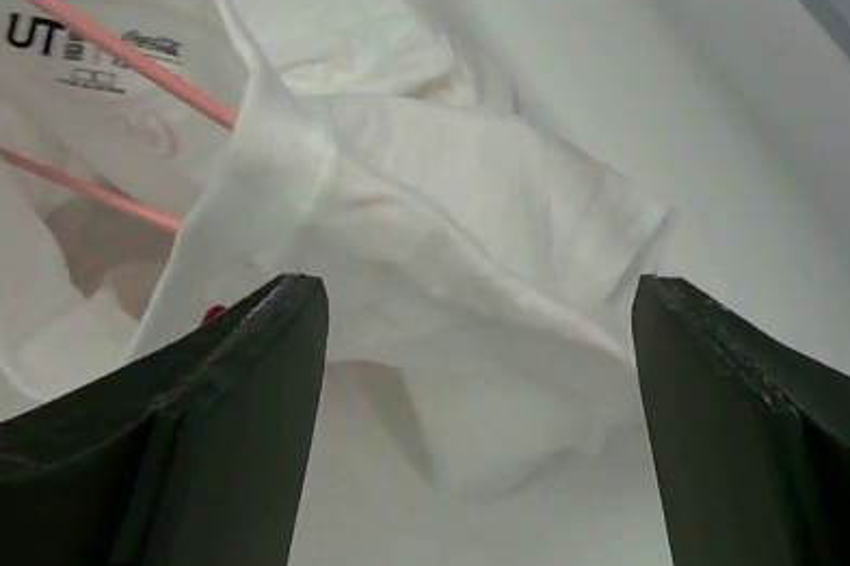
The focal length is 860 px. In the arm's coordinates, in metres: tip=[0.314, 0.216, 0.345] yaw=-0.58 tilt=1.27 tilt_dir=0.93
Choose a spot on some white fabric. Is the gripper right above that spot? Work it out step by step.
White fabric: at (381, 111)
Going straight down, the gripper lands at: (374, 459)
Offset right in the picture ≈ -0.005 m
Offset up in the picture ≈ 0.195 m
Picture right, in the arm's axes = (cos(yaw), sin(yaw)) = (cos(-0.58), sin(-0.58)) = (0.836, -0.548)
Picture up, in the arm's axes = (-sin(yaw), cos(yaw)) = (0.548, 0.836)
Move = offset right × picture right + offset up × picture up = -0.005 × (0.836, -0.548) + 0.195 × (0.548, 0.836) = (0.103, 0.166) m
New position = tip + move = (0.314, 0.216) + (0.103, 0.166) = (0.417, 0.382) m
Length of the move = √(0.103² + 0.166²) = 0.195 m
Lined up (within 0.02 m)? 0.195 ≥ 0.02, so no
